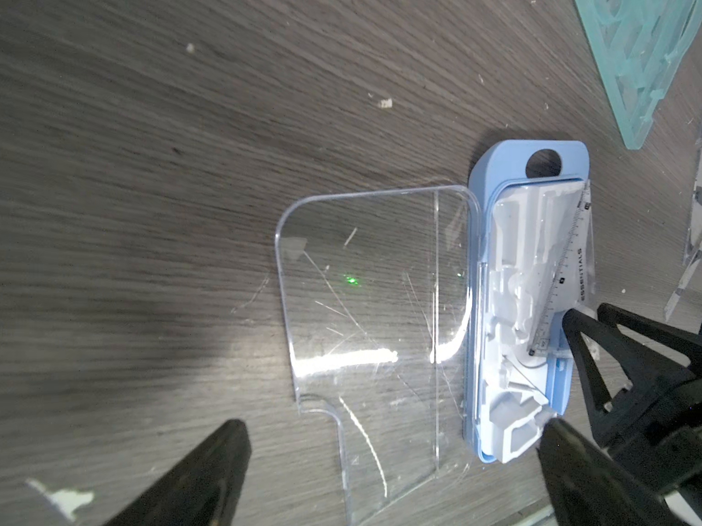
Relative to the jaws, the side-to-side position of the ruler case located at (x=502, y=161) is 6.1 cm to the right.
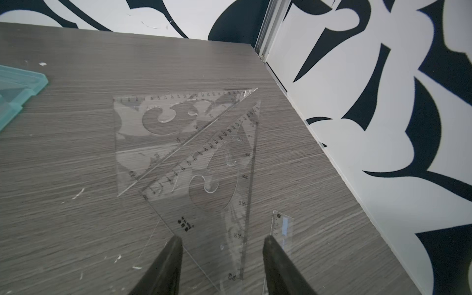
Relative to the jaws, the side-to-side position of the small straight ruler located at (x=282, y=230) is 6.0 cm to the right.
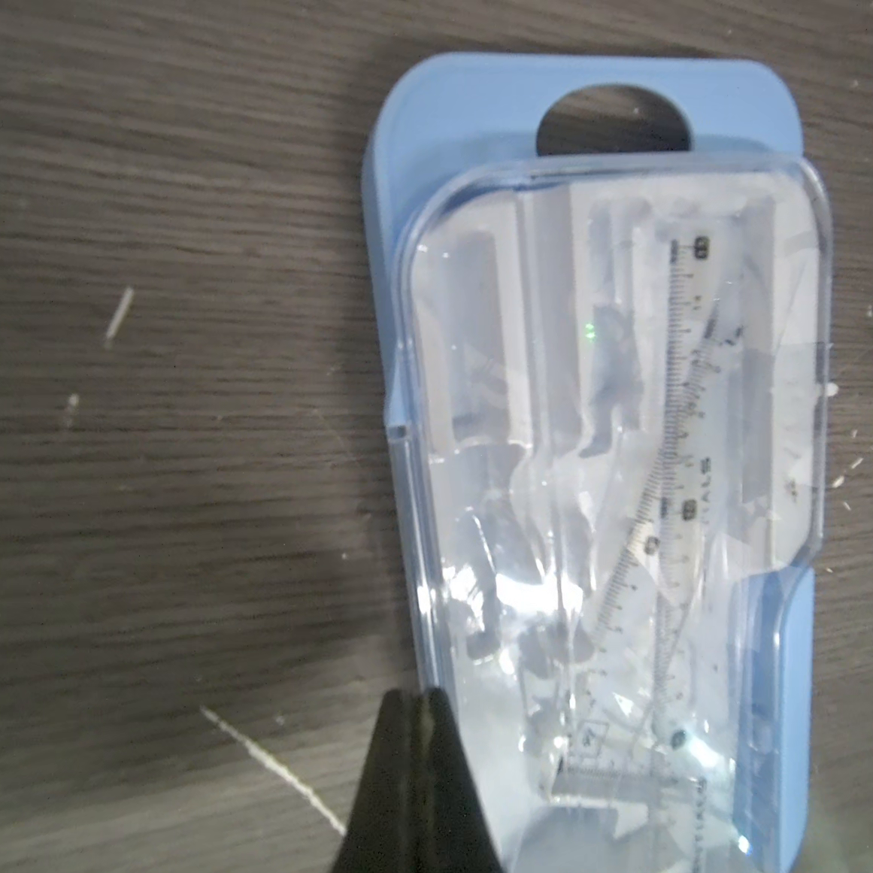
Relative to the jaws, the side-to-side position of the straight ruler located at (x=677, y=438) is 5.7 cm to the right.
